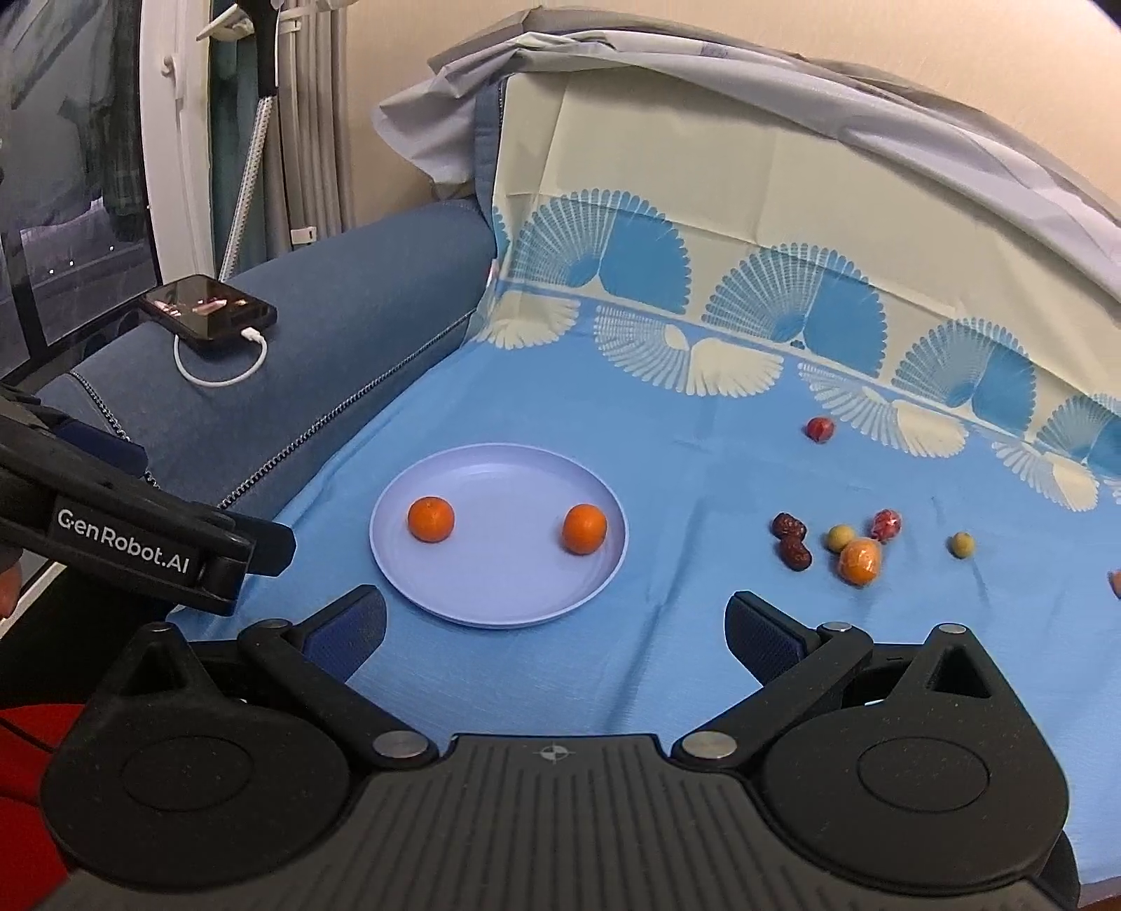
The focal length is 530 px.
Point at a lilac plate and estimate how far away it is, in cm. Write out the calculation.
Pixel: (504, 567)
Opposite edges: (369, 535), (627, 535)
Size in the image = 627 - 369 = 258 px
Physical size ~ 19.6 cm
Distance = focal length * physical size / size in the image = 530 * 19.6 / 258 = 40.3 cm
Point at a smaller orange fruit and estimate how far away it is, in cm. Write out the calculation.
Pixel: (586, 523)
Opposite edges: (578, 554), (590, 505)
Size in the image = sqrt((590 - 578)**2 + (554 - 505)**2) = 50 px
Physical size ~ 3.9 cm
Distance = focal length * physical size / size in the image = 530 * 3.9 / 50 = 41.3 cm
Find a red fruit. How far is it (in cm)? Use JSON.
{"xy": [819, 428], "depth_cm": 54.2}
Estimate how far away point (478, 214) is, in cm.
73.0
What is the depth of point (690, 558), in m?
0.410
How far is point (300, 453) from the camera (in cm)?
42.9
